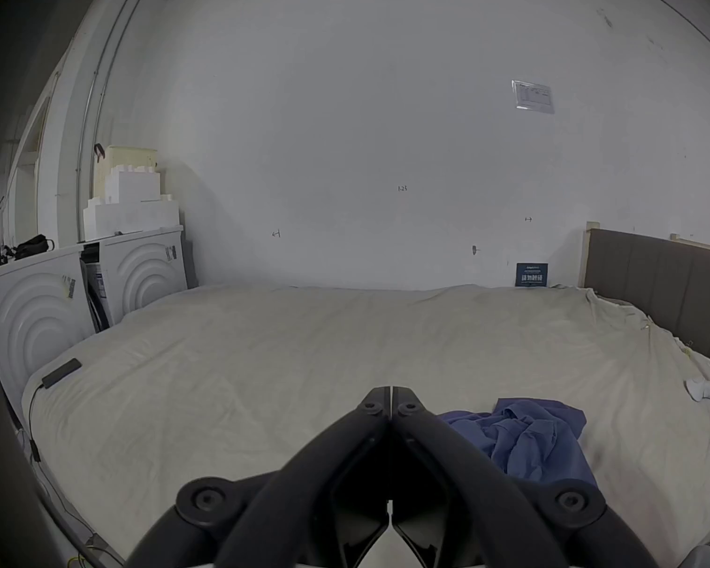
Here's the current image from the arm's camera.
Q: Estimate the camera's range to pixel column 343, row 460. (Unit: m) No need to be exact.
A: 0.06 m
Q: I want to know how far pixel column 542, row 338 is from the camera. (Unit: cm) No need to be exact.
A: 60 cm
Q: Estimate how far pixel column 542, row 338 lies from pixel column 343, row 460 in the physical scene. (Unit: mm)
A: 752 mm
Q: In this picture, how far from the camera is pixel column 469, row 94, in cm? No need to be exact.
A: 95 cm
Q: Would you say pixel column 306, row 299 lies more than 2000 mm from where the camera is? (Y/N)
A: N
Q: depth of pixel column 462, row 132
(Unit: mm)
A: 1016 mm
